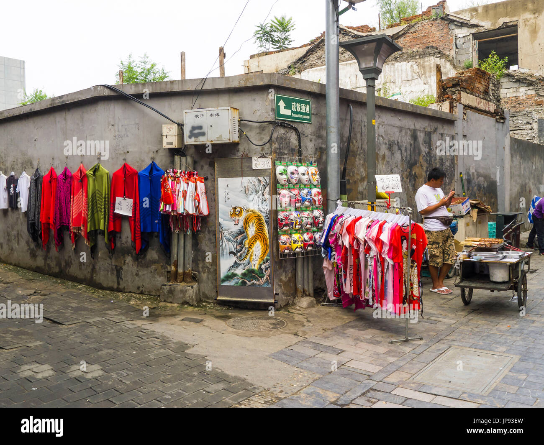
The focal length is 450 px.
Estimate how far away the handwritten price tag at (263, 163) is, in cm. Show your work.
Endpoints: (252, 163), (271, 162)
True span ≈ 30.5 cm
Apparent span = √((271 - 252)² + (163 - 162)²) = 19 px
Distance = focal length · true span / apparent span = 450 · 30.5 / 19 = 722.4 cm
